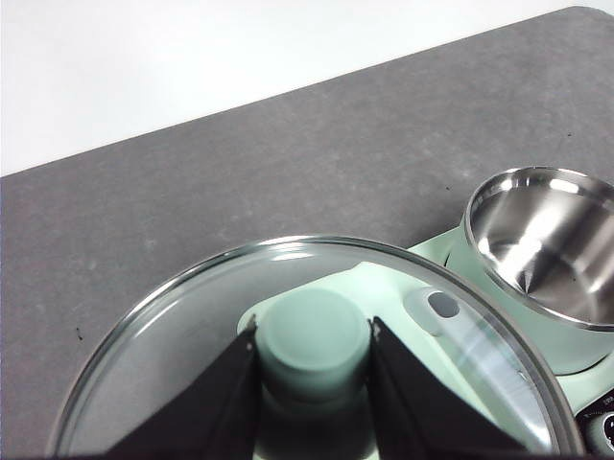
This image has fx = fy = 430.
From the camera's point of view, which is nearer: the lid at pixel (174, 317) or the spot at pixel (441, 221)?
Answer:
The lid at pixel (174, 317)
